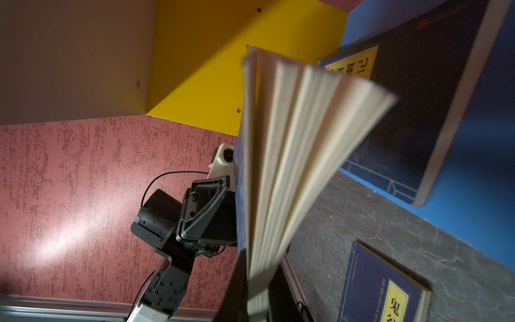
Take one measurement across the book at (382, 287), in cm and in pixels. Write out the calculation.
Physical size ≈ 14.5 cm
Edge pixels: (344, 280), (430, 297)
Size in the image = √((430 − 344)² + (297 − 280)²) = 88 px
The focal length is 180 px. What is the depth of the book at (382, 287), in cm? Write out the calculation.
Depth = focal length × physical size / size in the image = 180 × 14.5 / 88 = 29.7 cm
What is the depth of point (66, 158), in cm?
52.6
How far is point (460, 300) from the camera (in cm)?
19.8
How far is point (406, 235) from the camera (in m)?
0.264
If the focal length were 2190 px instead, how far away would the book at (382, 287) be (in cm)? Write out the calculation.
Depth = focal length × physical size / size in the image = 2190 × 14.5 / 88 = 360.9 cm
